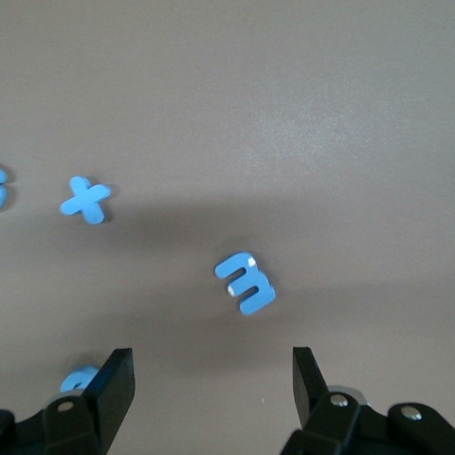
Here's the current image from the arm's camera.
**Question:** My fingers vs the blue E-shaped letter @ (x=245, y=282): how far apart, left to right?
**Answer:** Right 17 mm

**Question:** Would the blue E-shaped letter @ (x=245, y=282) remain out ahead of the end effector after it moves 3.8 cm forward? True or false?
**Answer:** True

